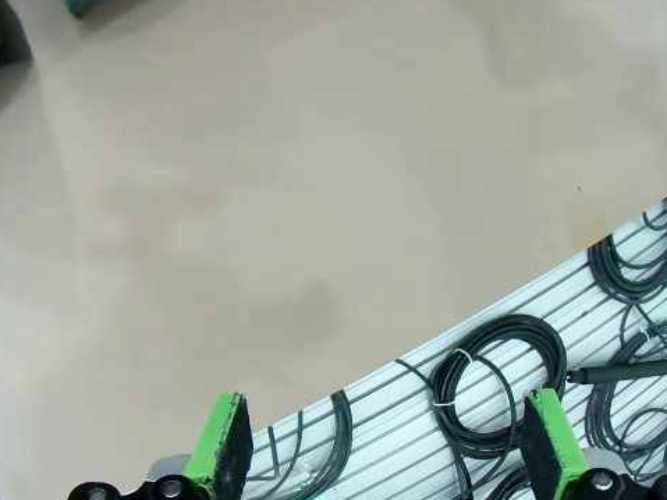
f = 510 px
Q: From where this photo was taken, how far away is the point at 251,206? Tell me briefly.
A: It's roughly 34.9 centimetres from the lens.
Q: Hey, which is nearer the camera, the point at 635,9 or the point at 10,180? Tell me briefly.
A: The point at 10,180 is closest.
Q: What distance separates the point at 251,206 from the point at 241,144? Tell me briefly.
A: I'd say 4.4 centimetres.
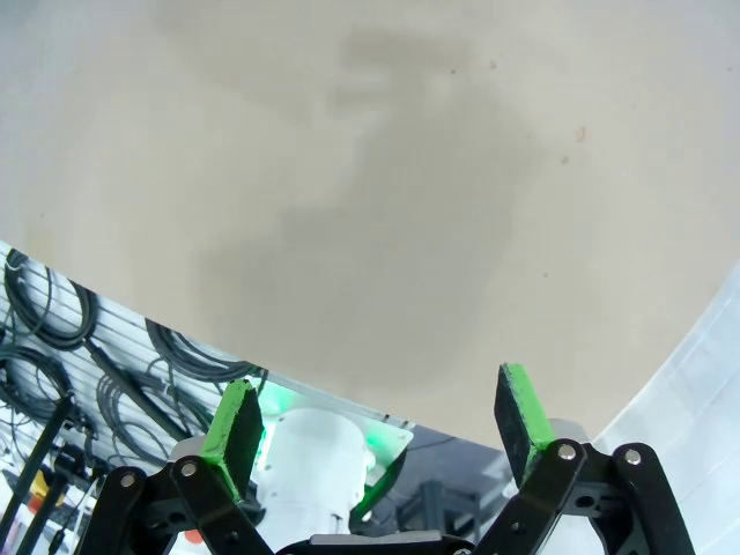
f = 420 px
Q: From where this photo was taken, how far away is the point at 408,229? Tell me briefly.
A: It's roughly 28.9 centimetres from the lens.
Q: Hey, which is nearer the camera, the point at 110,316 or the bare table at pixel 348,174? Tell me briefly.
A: The bare table at pixel 348,174 is closest.
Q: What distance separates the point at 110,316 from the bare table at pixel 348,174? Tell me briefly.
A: I'd say 43.8 centimetres.
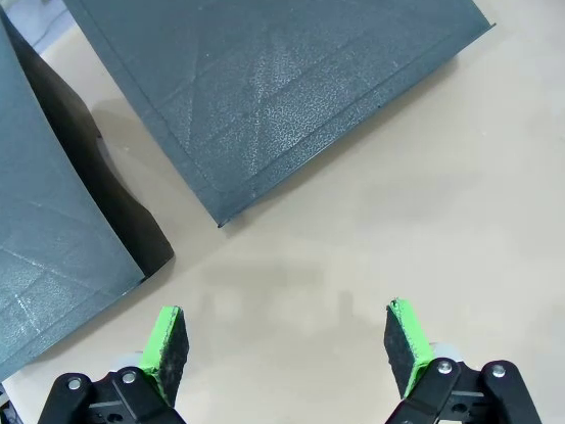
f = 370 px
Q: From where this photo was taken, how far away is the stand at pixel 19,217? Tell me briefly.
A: It's roughly 19.1 centimetres from the lens.
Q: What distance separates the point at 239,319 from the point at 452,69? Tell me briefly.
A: I'd say 24.3 centimetres.
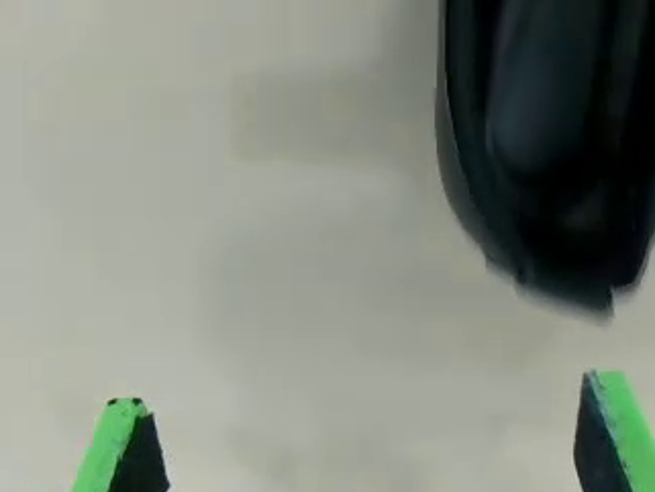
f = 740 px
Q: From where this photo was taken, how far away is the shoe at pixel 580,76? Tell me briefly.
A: It's roughly 15.6 centimetres from the lens.
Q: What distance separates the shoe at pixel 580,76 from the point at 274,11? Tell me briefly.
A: I'd say 13.1 centimetres.
